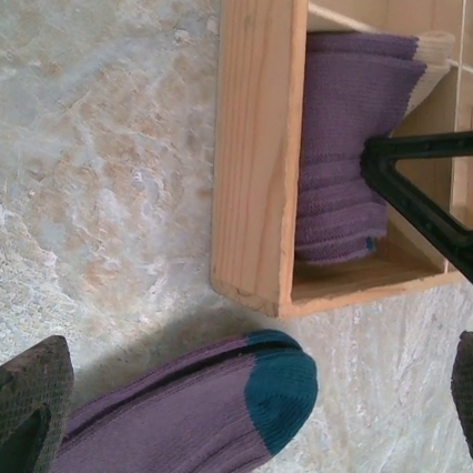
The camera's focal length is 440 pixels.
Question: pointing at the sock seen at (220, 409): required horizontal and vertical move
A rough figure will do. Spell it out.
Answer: left: one inch / down: four inches

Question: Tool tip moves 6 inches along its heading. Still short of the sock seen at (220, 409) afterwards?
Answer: no

